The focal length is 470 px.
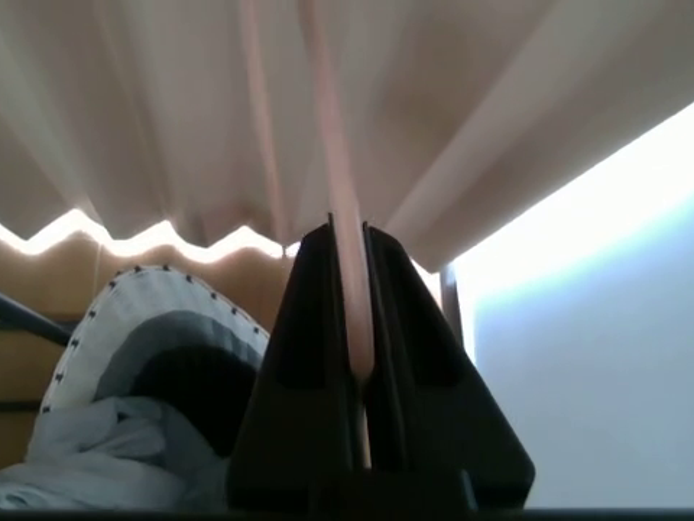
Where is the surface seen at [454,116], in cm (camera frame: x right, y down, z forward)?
(14.8, -19.7, 65.3)

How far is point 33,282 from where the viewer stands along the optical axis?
972 millimetres

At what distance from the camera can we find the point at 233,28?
47.3 centimetres

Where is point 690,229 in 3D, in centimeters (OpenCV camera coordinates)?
(43.4, -3.9, 61.7)

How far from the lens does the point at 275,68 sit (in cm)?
53.9

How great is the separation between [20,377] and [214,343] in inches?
17.01

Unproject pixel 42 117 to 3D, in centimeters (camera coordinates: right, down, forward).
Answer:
(-36.8, -17.3, 54.1)

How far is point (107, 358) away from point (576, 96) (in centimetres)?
72.6

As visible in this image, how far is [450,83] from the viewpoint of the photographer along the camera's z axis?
1.917 feet

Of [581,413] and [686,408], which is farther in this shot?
[581,413]

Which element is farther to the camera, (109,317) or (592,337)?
(592,337)

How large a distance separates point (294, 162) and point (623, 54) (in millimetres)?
450

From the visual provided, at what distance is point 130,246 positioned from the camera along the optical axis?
1.016m

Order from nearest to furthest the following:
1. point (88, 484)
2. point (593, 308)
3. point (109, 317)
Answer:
1. point (88, 484)
2. point (109, 317)
3. point (593, 308)

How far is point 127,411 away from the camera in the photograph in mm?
682

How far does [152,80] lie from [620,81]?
56.2 cm

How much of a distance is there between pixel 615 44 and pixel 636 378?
448 mm

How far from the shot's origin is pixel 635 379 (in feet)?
2.257

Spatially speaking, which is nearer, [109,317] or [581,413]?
[109,317]

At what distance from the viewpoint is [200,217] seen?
935mm

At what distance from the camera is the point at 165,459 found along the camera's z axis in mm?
760

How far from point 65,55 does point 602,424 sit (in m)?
0.877

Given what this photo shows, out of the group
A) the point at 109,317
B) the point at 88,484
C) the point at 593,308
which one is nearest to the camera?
the point at 88,484
